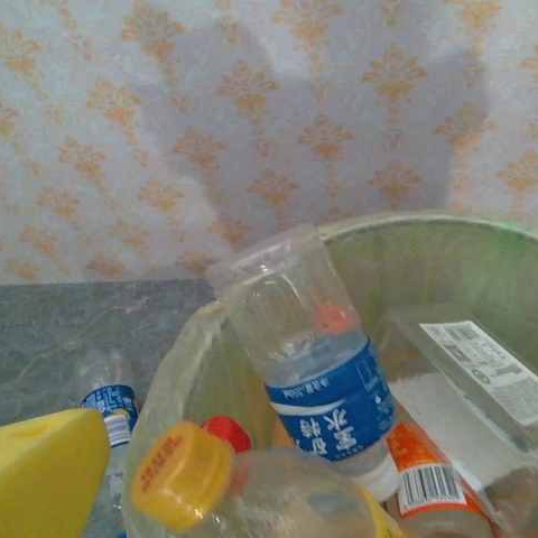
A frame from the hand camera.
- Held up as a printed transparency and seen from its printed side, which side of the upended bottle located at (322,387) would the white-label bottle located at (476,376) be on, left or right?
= right
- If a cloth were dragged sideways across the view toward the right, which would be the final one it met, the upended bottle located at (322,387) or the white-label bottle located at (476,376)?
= the white-label bottle
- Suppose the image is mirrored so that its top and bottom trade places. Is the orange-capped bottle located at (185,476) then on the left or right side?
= left
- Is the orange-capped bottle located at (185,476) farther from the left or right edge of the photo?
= right
